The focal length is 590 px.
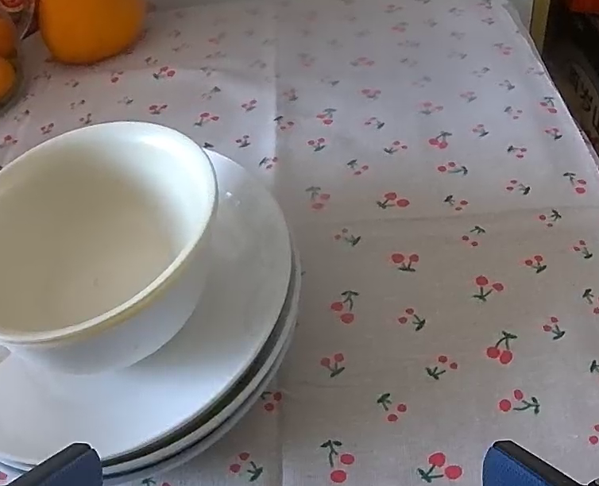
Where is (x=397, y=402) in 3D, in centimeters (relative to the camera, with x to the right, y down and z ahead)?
(4.3, 6.8, 24.8)

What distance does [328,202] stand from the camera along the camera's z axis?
1.101 ft

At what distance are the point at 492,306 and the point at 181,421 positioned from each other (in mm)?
160

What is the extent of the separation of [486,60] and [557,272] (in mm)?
209

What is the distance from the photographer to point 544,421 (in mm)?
233

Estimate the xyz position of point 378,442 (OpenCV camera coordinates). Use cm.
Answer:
(3.3, 8.3, 23.6)

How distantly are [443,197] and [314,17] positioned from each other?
24.8 cm

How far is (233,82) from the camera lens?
0.432m

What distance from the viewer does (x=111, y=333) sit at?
193 mm

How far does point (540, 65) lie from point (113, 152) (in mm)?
324

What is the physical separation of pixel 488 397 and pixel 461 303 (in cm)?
5.3

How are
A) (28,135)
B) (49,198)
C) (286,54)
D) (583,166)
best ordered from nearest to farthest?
(49,198) < (583,166) < (28,135) < (286,54)

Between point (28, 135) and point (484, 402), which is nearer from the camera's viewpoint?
point (484, 402)

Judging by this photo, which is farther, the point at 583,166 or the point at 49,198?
the point at 583,166

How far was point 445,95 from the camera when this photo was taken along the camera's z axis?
40.4cm

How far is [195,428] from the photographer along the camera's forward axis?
20.4 centimetres

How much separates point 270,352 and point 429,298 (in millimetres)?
100

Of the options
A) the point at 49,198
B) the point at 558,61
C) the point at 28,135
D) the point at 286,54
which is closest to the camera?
the point at 49,198

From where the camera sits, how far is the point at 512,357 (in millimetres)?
257

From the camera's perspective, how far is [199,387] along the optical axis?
0.212 metres

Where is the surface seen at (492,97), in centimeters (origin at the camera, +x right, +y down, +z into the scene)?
(13.4, -10.4, 39.4)

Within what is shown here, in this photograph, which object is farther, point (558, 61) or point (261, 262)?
point (558, 61)

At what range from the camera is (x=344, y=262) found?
305 millimetres
